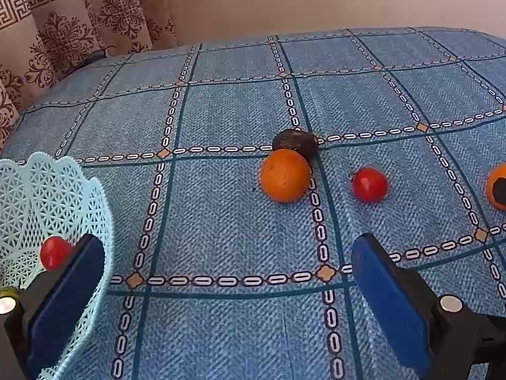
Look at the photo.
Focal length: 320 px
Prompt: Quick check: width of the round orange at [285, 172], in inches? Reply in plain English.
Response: For the round orange at [285, 172], the width is 1.4 inches.

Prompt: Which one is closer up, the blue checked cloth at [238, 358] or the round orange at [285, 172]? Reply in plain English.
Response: Of the blue checked cloth at [238, 358] and the round orange at [285, 172], the camera is closer to the blue checked cloth.

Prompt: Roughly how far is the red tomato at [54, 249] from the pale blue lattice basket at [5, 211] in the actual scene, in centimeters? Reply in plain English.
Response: As the crow flies, the red tomato at [54, 249] to the pale blue lattice basket at [5, 211] is 8.4 centimeters.

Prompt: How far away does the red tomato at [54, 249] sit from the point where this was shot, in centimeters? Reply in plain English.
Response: In camera coordinates, the red tomato at [54, 249] has a depth of 19.5 centimeters.

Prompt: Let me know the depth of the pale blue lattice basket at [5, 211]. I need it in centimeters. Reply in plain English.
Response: The estimated depth of the pale blue lattice basket at [5, 211] from the camera is 23.2 centimeters.

